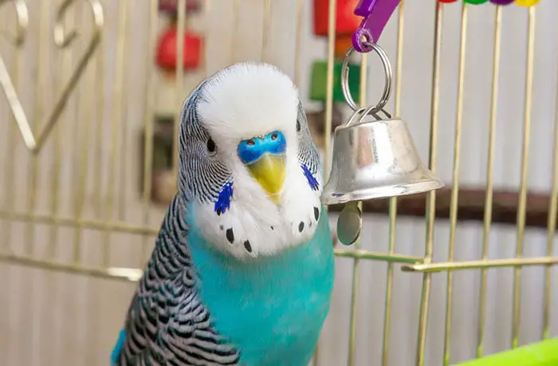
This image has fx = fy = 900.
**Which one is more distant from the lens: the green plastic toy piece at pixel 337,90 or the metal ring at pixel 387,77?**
The green plastic toy piece, it's more distant.

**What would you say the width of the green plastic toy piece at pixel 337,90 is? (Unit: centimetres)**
Around 1.5 centimetres, I'd say.

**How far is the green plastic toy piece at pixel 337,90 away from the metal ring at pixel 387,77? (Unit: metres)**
Around 0.106 metres, point to point.

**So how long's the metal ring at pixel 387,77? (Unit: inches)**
It's about 0.5 inches long.

